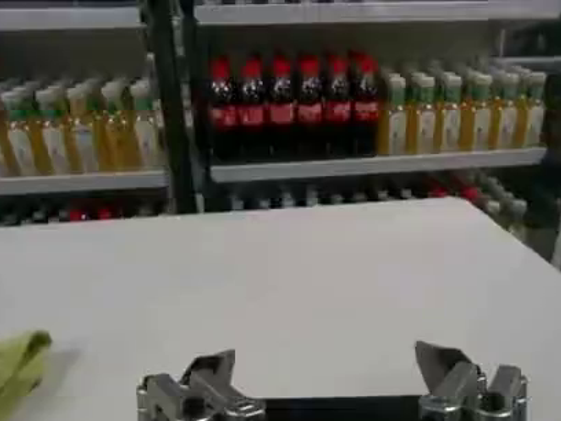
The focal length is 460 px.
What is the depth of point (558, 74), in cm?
115.3
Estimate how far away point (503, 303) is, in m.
0.458
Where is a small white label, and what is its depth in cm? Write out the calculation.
Position in the image: (19, 141)
Endpoints: (16, 129), (31, 175)
Apparent size = √((31 - 16)² + (175 - 129)²) = 48 px
Actual size ≈ 10.9 cm
Distance from the camera = focal length · actual size / apparent size = 460 · 10.9 / 48 = 104.5 cm
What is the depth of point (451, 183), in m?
1.348
